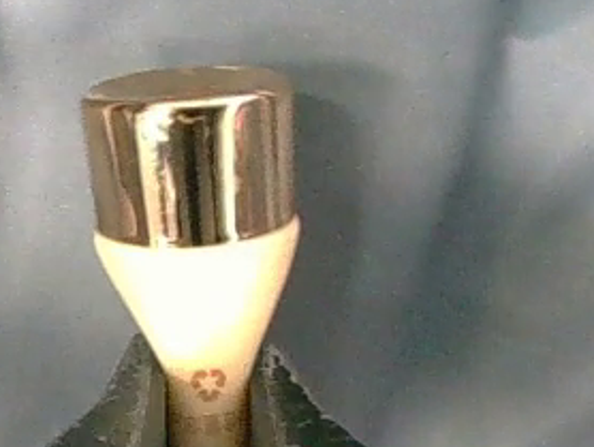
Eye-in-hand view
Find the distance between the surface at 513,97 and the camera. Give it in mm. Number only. 197
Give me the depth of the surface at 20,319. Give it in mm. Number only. 155
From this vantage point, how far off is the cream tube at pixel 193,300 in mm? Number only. 117
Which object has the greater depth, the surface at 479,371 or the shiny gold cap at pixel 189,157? surface at 479,371
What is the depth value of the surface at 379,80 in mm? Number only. 179
